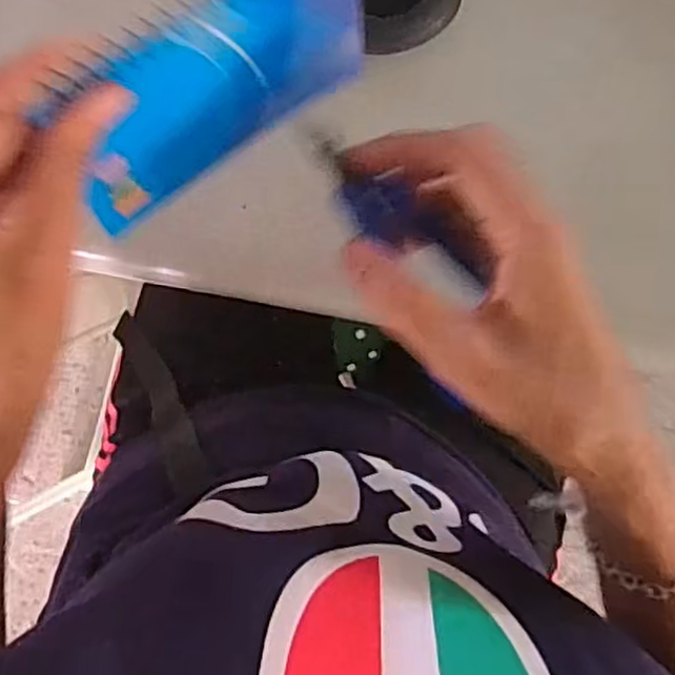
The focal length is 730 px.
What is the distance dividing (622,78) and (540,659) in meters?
0.259

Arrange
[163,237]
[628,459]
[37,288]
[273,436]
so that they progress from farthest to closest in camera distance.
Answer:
[273,436], [163,237], [628,459], [37,288]

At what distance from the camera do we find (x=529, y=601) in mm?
291

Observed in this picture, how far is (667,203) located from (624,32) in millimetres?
86

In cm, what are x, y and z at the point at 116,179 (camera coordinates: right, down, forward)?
(-8.4, -6.0, 26.3)

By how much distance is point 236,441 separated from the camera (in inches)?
17.02

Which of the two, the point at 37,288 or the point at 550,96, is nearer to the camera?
the point at 37,288

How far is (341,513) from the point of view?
1.050 ft

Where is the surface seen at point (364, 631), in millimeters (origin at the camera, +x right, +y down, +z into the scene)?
(8, 98, 263)

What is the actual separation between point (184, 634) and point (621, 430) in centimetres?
16.3

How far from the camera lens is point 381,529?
325 millimetres

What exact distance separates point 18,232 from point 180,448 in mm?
229

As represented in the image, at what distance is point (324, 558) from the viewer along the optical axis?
284mm

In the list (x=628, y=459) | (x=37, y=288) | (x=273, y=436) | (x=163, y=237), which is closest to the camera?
(x=37, y=288)

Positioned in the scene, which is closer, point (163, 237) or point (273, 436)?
point (163, 237)

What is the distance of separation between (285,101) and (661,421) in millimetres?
1104

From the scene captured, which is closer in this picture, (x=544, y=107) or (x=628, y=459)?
(x=628, y=459)

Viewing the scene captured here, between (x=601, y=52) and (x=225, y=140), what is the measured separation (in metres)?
0.194

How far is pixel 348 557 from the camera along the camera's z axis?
0.291m

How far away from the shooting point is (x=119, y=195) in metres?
0.271

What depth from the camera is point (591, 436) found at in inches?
10.52

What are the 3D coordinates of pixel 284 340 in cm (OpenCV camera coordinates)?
(-4.0, 0.0, 53.3)

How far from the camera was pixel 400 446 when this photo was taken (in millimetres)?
457
